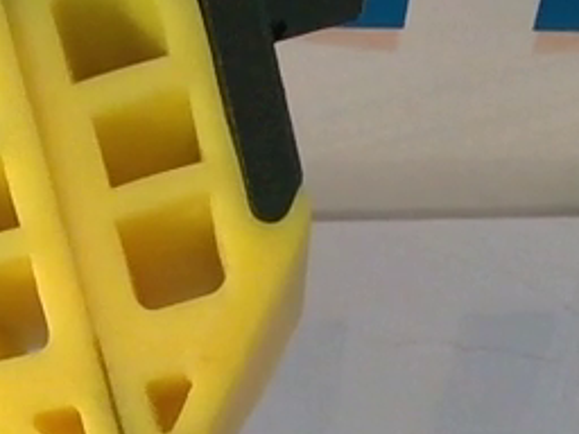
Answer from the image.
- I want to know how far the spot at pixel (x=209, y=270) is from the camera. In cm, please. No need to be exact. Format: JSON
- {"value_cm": 10}
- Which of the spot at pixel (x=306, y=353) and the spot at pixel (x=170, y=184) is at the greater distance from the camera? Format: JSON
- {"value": "spot at pixel (x=306, y=353)"}
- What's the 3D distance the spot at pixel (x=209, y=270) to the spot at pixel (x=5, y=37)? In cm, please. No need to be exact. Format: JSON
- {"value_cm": 3}
